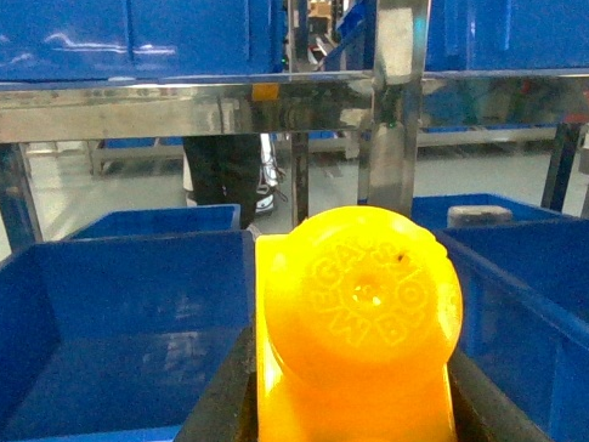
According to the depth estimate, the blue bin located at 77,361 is 75.3 centimetres from the camera.
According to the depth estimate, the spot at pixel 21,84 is 41.1 centimetres from the camera.
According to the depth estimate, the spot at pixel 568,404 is 47.3 centimetres from the camera.
